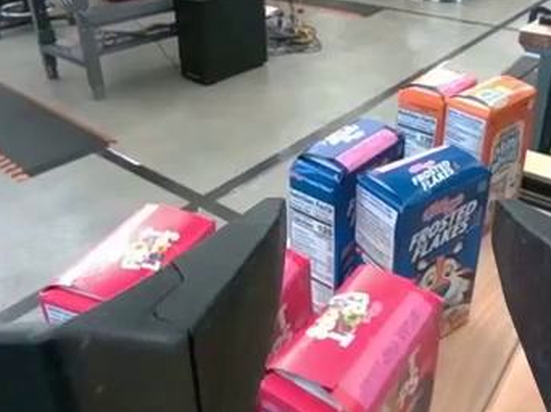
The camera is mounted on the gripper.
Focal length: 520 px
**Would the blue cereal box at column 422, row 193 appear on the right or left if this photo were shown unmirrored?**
right

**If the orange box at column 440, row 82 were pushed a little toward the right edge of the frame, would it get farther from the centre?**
yes

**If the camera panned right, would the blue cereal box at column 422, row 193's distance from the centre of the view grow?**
no

